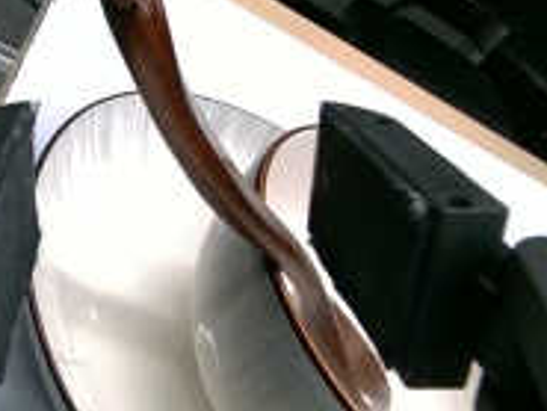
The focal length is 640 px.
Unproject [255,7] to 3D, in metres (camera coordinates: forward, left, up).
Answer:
(0.480, 0.014, 0.149)

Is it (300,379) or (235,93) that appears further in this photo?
(235,93)

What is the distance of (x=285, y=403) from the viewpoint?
135 millimetres

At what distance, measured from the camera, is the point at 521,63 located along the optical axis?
1.921 meters

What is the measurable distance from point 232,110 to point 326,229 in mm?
148

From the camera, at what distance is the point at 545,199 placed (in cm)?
51.9

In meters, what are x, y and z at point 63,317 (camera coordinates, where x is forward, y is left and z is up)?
(0.168, 0.056, -0.031)

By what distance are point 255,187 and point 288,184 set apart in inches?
1.03

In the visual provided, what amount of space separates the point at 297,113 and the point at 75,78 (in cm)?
14.0

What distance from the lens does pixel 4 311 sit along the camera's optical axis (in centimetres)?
8.3

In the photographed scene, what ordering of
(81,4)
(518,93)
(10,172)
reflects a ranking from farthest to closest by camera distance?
(518,93) > (81,4) > (10,172)

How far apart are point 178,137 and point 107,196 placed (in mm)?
130

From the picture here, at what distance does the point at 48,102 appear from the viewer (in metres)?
0.239

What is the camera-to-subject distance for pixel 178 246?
0.224 m

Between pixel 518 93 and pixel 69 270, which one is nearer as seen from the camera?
pixel 69 270

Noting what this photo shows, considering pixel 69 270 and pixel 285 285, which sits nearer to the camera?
pixel 285 285

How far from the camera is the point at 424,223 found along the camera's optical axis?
8.4 centimetres

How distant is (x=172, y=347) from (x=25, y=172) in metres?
0.111

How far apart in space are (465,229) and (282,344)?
2.35 inches

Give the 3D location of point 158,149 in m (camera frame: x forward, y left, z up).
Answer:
(0.238, 0.044, 0.021)

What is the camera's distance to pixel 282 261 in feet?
0.412

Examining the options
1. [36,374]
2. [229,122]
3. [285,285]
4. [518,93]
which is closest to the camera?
[285,285]

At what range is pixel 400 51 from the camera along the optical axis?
129.1cm
